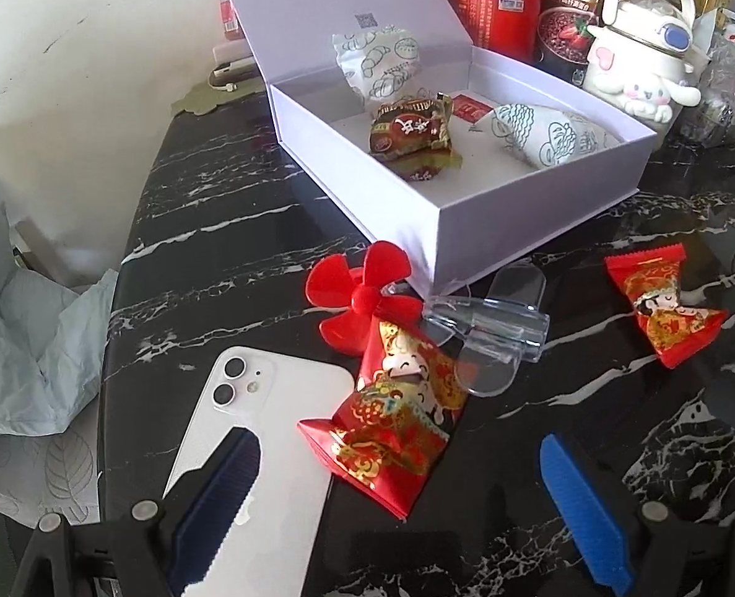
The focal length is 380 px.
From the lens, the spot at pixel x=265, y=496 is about 13.3 centimetres away.
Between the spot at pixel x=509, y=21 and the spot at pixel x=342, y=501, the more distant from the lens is the spot at pixel x=509, y=21.
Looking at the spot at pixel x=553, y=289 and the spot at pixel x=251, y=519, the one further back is the spot at pixel x=553, y=289.
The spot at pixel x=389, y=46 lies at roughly 25.9 centimetres from the camera.
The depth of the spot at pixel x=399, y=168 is 23.9 centimetres.
